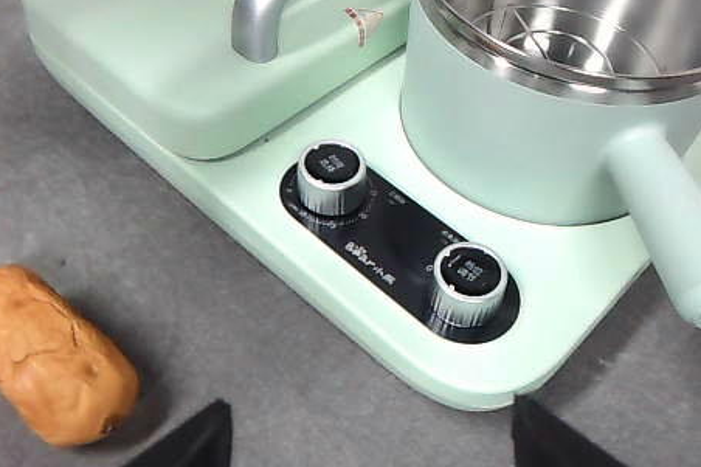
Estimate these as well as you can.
**Suppose another picture is butted against this photo's left edge. Is the potato nearer that shared border than the opposite edge? Format: JSON**
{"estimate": "yes"}

**From the camera's view, which side of the gripper, left or right, is opposite the side the potato is on? Format: JSON**
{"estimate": "right"}

